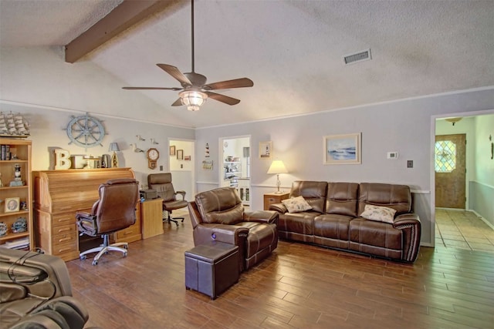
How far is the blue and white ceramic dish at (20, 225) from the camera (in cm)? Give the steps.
Endpoints: (11, 225), (27, 225)
Real size ~ 24.1 cm
Size in the image = 27 - 11 = 16 px
Focal length ~ 240 px
Distance from the camera = focal length * real size / size in the image = 240 * 24.1 / 16 = 361.5 cm
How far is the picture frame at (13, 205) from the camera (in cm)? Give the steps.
Endpoints: (4, 204), (20, 204)
Real size ~ 23.4 cm
Size in the image = 20 - 4 = 16 px
Distance from the camera = focal length * real size / size in the image = 240 * 23.4 / 16 = 351.0 cm
